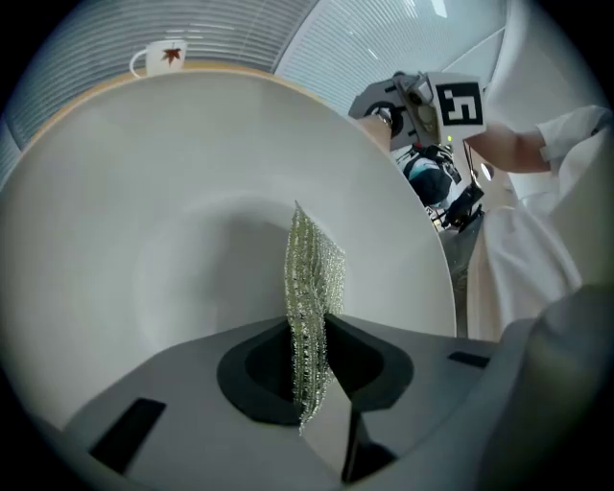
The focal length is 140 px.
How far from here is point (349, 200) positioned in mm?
141

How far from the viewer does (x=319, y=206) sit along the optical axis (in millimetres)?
141

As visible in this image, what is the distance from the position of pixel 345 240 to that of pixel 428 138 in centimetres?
19.3

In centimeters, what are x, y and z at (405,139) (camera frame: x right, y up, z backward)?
(13.4, 14.3, -15.3)

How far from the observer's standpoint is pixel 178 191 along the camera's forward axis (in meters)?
0.075

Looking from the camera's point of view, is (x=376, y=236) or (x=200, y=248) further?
(x=376, y=236)

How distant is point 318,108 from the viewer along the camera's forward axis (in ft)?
0.297

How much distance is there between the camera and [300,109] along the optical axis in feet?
0.286

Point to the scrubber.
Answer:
(312,279)

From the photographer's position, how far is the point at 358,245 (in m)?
0.154

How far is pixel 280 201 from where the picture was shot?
0.420 ft

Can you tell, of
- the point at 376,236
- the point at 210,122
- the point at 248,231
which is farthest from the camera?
the point at 376,236

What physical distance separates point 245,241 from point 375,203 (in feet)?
0.431

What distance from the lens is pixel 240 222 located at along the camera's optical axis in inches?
4.41

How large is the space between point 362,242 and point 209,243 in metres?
0.145

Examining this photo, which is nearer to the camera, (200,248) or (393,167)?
(200,248)

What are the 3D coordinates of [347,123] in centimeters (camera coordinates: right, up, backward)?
(3.6, 10.9, -10.8)

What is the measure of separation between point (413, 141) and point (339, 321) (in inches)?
9.40
